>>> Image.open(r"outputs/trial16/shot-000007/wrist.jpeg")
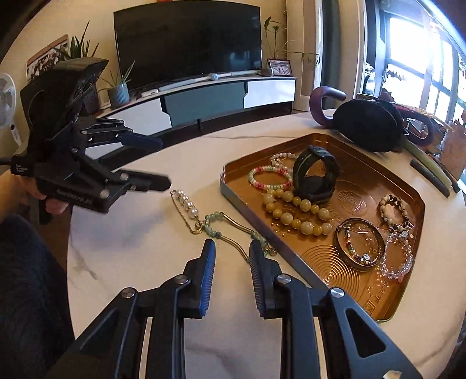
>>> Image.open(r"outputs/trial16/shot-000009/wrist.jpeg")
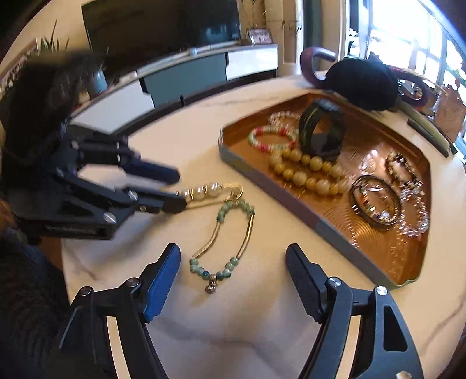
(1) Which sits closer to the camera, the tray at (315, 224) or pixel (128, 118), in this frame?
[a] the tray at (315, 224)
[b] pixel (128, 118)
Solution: a
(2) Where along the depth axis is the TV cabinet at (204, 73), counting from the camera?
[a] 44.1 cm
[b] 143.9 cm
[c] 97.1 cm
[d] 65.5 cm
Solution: c
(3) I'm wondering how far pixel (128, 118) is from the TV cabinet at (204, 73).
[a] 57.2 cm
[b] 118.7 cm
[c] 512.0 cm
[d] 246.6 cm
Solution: a
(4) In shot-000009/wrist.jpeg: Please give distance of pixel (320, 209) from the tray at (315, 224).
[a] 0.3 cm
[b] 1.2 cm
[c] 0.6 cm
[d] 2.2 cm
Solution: d
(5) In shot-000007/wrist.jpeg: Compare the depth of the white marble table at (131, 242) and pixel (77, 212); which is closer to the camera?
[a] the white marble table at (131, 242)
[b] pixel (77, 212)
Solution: a
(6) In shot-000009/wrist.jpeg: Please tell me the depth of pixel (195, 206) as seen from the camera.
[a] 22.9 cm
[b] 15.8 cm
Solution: b
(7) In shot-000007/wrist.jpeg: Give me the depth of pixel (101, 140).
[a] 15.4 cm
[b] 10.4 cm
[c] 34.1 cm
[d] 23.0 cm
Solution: a
